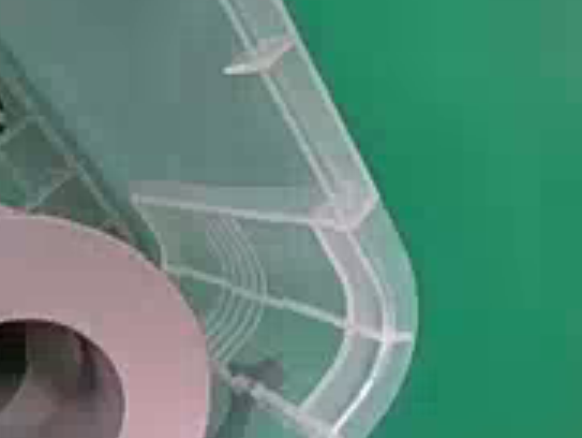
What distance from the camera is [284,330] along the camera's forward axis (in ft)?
0.743

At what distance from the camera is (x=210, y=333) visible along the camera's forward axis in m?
0.251

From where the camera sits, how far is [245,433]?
0.692 ft

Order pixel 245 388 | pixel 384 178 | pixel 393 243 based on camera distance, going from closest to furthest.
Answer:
1. pixel 393 243
2. pixel 245 388
3. pixel 384 178

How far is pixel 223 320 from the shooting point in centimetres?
25.1

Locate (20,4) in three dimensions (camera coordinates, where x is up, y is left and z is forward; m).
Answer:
(0.066, 0.084, 0.224)

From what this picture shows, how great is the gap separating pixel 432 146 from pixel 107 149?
217 mm

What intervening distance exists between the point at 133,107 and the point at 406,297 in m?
0.103

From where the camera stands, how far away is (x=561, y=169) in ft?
1.637

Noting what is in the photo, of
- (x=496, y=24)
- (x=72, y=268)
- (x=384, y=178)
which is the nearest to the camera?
(x=72, y=268)

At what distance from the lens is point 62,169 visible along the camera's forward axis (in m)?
0.276

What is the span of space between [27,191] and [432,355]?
0.888 feet

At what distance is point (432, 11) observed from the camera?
40.6 cm

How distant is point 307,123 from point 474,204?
11.60 inches

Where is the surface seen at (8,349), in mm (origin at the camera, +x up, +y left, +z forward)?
(-42, 91, 220)

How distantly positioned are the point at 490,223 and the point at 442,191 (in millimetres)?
54

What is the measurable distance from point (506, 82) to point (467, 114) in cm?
4.2

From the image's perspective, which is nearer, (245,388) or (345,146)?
(345,146)

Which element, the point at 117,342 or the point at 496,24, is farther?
the point at 496,24

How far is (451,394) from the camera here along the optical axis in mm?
451

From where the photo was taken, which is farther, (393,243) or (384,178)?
(384,178)

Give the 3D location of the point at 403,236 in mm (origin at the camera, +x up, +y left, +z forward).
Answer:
(-11, -66, 409)

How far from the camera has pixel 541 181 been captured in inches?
19.15
